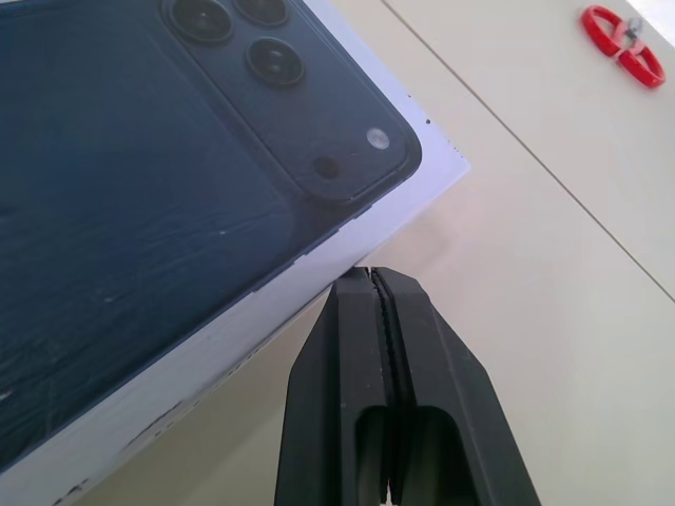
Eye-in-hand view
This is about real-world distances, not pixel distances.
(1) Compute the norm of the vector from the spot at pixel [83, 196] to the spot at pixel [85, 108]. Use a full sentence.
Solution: As the crow flies, the spot at pixel [83, 196] to the spot at pixel [85, 108] is 0.9 inches.
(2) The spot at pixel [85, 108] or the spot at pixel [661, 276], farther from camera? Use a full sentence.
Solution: Comparing the spot at pixel [85, 108] with the spot at pixel [661, 276], the object at greater depth is the spot at pixel [661, 276].
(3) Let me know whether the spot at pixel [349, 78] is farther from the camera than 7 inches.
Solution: No.
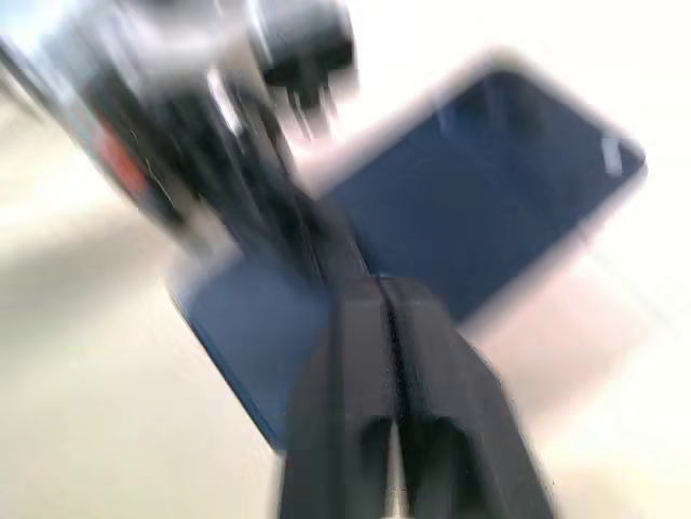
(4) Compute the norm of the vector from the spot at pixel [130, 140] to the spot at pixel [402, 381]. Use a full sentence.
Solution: As the crow flies, the spot at pixel [130, 140] to the spot at pixel [402, 381] is 4.9 inches.
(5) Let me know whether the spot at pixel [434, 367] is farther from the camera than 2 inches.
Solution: Yes.
